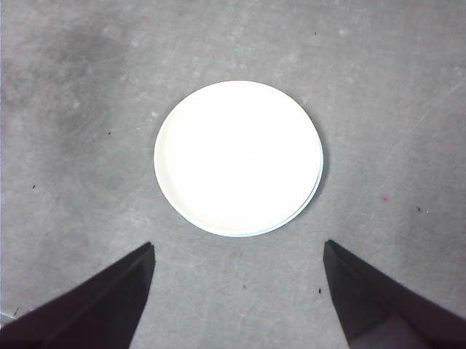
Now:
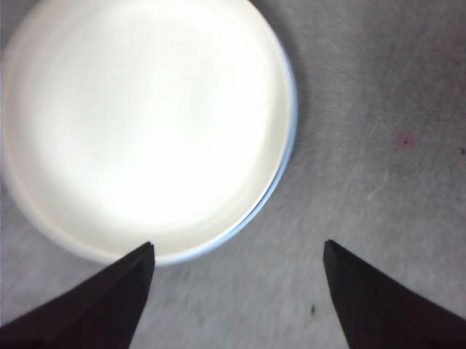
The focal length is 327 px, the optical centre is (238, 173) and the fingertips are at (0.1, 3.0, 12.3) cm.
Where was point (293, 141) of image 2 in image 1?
[319, 183]
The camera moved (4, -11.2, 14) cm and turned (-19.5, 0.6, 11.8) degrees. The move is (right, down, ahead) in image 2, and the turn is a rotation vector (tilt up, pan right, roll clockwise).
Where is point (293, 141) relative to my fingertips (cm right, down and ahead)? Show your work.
Match in image 1: (319, 183)
Lens distortion: small
Corrected for the turn = (319, 183) rotated by (19.5, -0.6, -11.8) degrees = (308, 51)
Parallax in y = 51 - 141 = -90 px
Pixels from centre = 51 - 173 = -122 px
Depth = (focal length · move down - pixels from centre · move ahead) / parallax = (327 · (-11.2) - (-122) · 14) / (-90) = (-3662.4 - (-1708)) / (-90) = -1954.4 / (-90) = 21.7 cm
Right of the camera = (x - centre x) · depth / focal length = (293 - 238) · 21.7 / 327 = 3.6 cm
Down from the camera = (y - centre y) · depth / focal length = (141 - 173) · 21.7 / 327 = -2.1 cm
From the fingertips = (right, down, depth) - fingertips = (3.6, -2.1, 21.7) - (0.1, 3.0, 12.3) = (3.5, -5.1, 9.4) cm
Between the fingers? no
